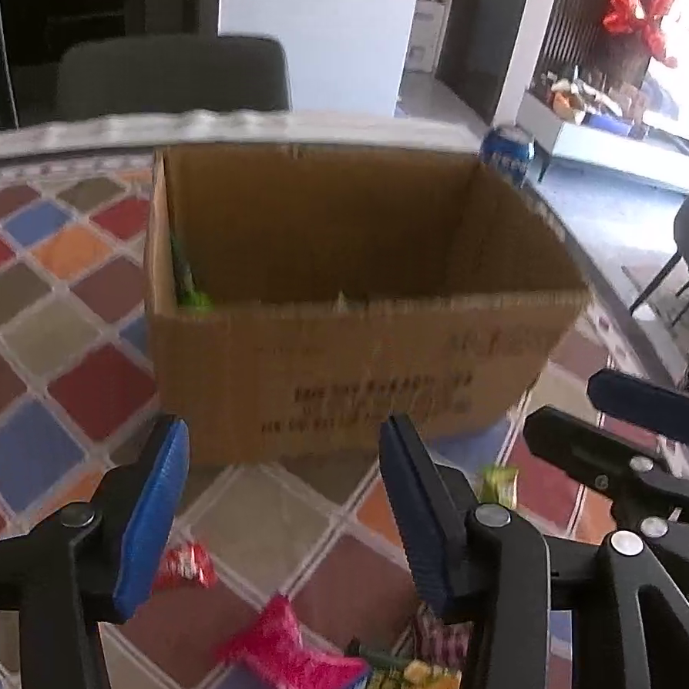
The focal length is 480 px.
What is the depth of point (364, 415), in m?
0.265
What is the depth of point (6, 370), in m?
0.330
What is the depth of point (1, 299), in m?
0.381
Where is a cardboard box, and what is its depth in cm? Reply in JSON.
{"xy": [372, 284], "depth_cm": 39.3}
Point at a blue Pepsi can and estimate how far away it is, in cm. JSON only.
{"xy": [505, 151], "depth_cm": 46.7}
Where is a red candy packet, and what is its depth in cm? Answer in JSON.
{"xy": [308, 677], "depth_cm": 18.4}
